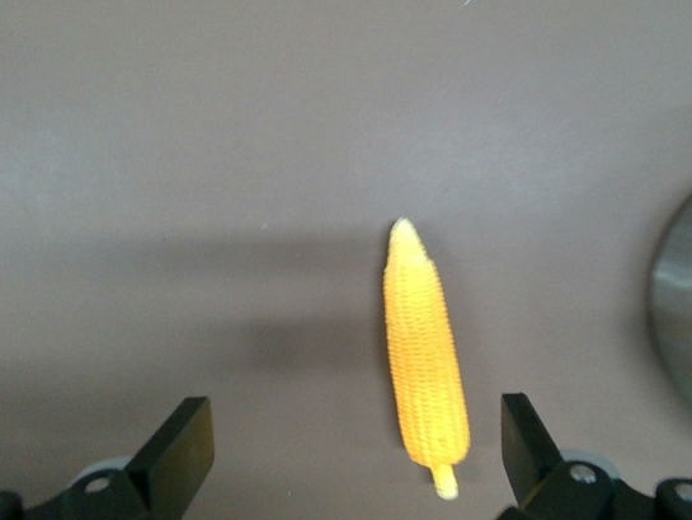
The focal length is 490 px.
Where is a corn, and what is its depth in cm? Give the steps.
Location: (433, 421)
Opposite edges: (399, 220), (447, 498)
Span in the image = √((447 - 399)² + (498 - 220)²) = 282 px
Actual span ≈ 20.5 cm
Depth = focal length × actual span / span in the image = 490 × 20.5 / 282 = 35.6 cm
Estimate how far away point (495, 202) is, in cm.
37.2
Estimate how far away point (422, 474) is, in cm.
38.2
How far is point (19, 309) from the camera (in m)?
0.374
